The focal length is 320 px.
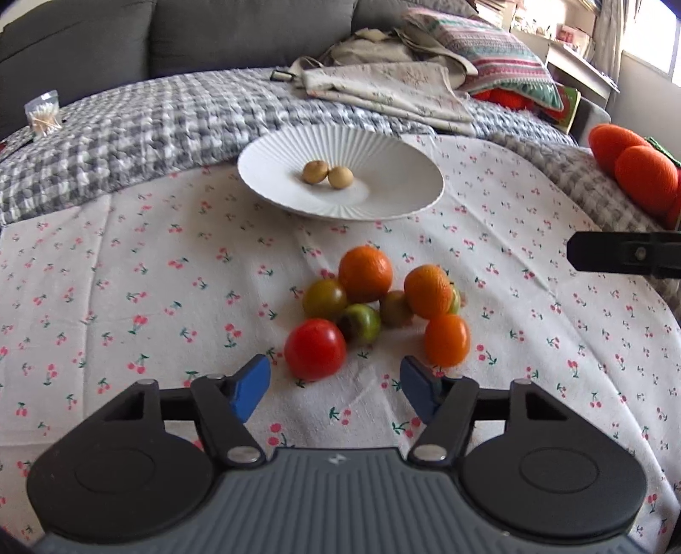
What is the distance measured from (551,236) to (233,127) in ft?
1.42

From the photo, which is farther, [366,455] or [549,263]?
[549,263]

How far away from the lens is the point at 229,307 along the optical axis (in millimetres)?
224

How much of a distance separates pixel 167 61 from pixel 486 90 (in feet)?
2.73

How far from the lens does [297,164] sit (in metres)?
0.35

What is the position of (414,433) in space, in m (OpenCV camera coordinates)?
(0.047, 0.089, 0.173)

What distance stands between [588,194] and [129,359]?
23.48 inches

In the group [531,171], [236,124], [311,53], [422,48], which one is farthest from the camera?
[311,53]

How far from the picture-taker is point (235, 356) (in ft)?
0.65

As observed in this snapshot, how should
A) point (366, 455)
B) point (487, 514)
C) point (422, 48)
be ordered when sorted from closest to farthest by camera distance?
point (487, 514)
point (366, 455)
point (422, 48)

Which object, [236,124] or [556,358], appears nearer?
[556,358]

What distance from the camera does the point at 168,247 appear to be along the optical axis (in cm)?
26.0

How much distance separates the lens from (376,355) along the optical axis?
208mm

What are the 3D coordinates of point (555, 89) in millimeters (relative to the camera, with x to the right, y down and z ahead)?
(608, -545, 590)

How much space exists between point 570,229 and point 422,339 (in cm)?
30.7

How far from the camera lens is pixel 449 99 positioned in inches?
20.30

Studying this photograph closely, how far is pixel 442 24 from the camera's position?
0.55 metres

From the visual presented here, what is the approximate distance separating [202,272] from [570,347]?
0.33m

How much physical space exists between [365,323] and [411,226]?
0.500 ft

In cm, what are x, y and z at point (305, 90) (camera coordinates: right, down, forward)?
(-5.1, -32.9, 46.0)

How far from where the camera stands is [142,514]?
0.04 meters

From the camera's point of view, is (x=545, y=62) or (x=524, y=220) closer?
(x=524, y=220)

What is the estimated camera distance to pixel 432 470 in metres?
0.06
